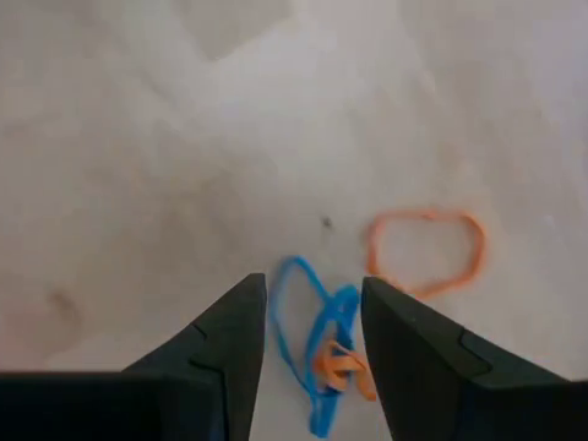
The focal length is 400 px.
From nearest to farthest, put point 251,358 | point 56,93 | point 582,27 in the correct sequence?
point 251,358 < point 56,93 < point 582,27

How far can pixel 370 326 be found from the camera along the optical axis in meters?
0.097

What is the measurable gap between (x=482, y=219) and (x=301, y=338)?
0.367 ft

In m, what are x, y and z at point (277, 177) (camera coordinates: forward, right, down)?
(0.189, -0.008, -0.021)

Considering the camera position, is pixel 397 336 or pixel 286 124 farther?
pixel 286 124

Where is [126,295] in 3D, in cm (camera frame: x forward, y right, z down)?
(18.3, -7.9, 3.5)

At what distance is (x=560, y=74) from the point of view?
0.681 feet

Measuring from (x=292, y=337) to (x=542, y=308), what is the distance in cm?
14.0

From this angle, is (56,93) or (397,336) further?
(56,93)

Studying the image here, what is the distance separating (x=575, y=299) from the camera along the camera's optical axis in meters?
0.223

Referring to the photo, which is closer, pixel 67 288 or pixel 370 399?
pixel 67 288

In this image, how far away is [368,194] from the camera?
0.648 feet

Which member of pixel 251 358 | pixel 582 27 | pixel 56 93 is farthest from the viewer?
pixel 582 27

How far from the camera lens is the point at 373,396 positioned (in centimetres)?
20.6

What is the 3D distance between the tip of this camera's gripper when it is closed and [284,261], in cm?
8.6

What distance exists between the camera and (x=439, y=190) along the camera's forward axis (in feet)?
0.667

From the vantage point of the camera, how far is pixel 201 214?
185 mm

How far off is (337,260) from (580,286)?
0.460ft

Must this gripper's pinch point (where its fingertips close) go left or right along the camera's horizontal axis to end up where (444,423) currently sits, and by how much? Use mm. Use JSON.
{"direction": "right", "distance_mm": 17}

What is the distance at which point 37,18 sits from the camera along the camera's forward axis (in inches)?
6.47

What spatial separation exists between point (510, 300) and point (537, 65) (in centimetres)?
12.3

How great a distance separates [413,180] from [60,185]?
167 millimetres

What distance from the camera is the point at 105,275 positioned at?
0.181 metres

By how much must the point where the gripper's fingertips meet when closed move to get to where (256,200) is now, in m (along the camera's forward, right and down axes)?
(0.079, -0.025, -0.029)

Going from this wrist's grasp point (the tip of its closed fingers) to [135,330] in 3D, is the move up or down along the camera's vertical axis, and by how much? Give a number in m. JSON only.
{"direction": "down", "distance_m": 0.033}

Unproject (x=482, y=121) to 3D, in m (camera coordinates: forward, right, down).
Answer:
(0.203, 0.095, -0.050)

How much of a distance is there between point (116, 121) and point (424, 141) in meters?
0.146
